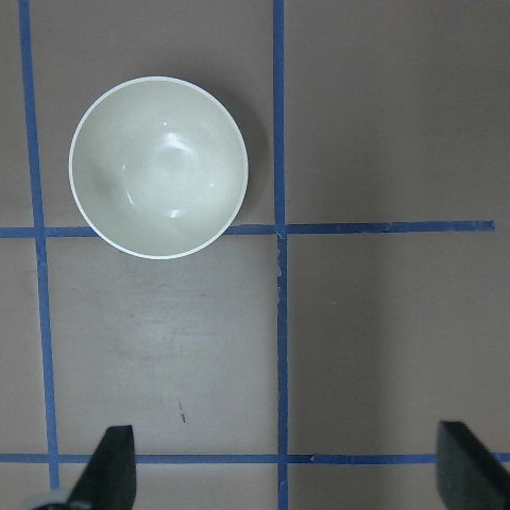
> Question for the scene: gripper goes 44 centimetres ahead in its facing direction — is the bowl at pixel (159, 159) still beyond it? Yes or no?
No
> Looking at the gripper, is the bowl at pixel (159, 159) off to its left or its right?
Left!
